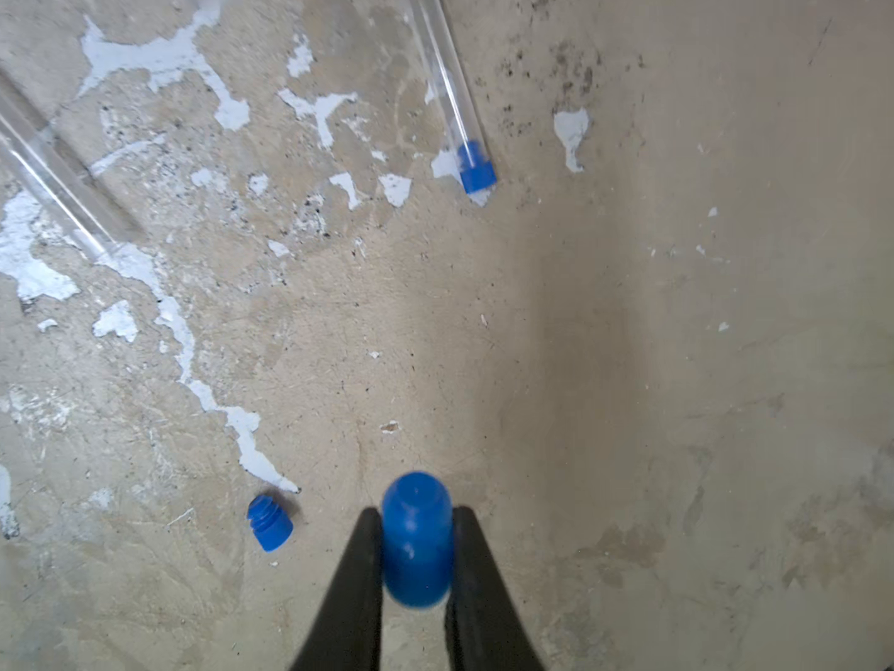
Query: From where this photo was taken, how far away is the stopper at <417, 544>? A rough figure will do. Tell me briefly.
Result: Looking through the camera, the stopper at <417, 544> is about 8 cm away.
